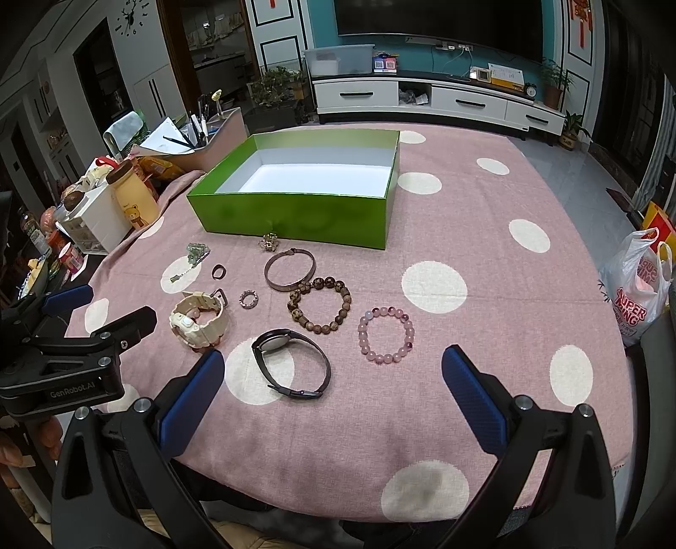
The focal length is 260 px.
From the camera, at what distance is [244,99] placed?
9.931 feet

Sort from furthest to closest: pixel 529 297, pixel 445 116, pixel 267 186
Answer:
pixel 445 116
pixel 267 186
pixel 529 297

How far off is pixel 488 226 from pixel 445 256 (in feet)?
0.321

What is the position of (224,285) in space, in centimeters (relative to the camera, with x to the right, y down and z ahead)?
(-13.5, 1.3, 30.0)

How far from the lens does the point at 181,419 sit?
67 mm

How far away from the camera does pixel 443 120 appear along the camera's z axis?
1.576 metres

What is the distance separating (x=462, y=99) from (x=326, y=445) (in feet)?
6.753

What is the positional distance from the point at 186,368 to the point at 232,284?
11.6 cm

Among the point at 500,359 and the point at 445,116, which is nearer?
the point at 500,359

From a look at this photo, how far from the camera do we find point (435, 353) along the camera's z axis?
219 millimetres

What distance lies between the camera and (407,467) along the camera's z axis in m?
0.159

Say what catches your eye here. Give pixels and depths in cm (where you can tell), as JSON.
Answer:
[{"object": "pink bead bracelet", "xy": [385, 335]}, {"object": "bear bottle", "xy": [133, 199], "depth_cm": 37.3}]

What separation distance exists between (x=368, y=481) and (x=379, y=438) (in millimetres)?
38

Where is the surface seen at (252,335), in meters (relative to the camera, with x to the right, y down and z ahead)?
(-0.085, 0.063, 0.253)

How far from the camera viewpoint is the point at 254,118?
5.232ft

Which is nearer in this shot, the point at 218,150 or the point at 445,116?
the point at 218,150

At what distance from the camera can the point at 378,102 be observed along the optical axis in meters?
1.557

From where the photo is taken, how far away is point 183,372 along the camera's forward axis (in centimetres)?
23.1
